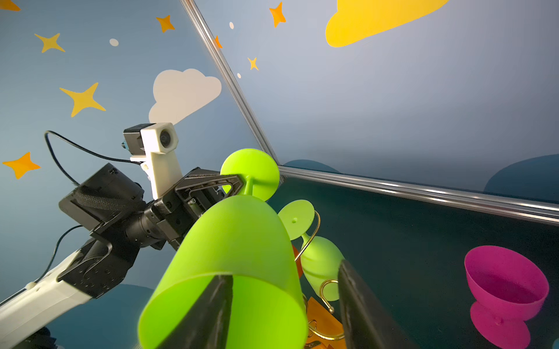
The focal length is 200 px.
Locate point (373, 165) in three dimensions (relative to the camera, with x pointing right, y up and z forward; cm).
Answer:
(31.0, -1.7, 65.9)

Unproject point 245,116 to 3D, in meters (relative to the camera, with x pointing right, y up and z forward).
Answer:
(-0.165, 0.188, 0.911)

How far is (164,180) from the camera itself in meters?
0.24

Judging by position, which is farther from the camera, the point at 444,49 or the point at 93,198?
the point at 444,49

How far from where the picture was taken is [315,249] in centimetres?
34.4

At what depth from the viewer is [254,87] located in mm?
794

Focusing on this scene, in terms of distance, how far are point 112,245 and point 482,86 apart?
2.209 feet

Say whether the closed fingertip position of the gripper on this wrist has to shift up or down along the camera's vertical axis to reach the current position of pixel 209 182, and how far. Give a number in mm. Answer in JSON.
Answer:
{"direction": "up", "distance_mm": 25}

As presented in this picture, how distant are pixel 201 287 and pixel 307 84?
2.043 ft

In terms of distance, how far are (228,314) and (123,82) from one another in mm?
783

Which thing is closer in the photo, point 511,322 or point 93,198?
point 93,198

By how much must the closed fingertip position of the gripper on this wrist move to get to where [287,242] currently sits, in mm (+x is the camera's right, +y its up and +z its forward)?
(4, 9, 11)

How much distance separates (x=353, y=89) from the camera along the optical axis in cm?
54.1

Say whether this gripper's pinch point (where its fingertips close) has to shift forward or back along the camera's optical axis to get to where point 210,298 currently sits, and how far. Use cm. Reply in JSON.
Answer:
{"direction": "back", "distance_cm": 2.5}

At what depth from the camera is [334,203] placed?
2.482 feet

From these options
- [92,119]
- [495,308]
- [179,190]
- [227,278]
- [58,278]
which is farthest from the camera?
[92,119]

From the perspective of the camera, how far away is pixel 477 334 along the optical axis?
1.211 ft

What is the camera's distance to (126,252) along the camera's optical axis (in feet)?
0.91

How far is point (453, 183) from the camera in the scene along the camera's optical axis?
0.54 metres

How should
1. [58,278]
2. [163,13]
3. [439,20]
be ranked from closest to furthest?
[58,278]
[439,20]
[163,13]

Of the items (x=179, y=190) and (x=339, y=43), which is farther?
(x=339, y=43)

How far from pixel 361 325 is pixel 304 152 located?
787 millimetres

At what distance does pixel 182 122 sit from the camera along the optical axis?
748 mm

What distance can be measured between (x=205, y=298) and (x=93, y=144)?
0.75 meters

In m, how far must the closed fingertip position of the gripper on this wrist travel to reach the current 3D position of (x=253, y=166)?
0.16

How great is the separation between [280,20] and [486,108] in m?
0.52

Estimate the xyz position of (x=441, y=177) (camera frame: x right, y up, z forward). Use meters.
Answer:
(0.443, -0.048, 0.544)
